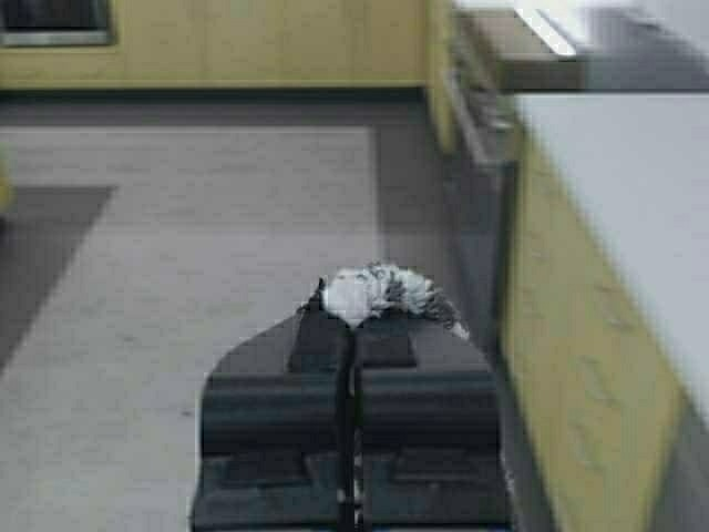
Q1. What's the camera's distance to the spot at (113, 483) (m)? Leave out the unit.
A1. 1.591

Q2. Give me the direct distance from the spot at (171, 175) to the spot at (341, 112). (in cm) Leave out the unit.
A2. 93.5

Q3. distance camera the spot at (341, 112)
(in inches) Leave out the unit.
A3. 135.4

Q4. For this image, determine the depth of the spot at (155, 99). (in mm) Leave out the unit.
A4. 3610

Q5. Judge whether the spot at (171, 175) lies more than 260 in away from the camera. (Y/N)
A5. N.

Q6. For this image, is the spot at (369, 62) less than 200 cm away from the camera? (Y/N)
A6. N.

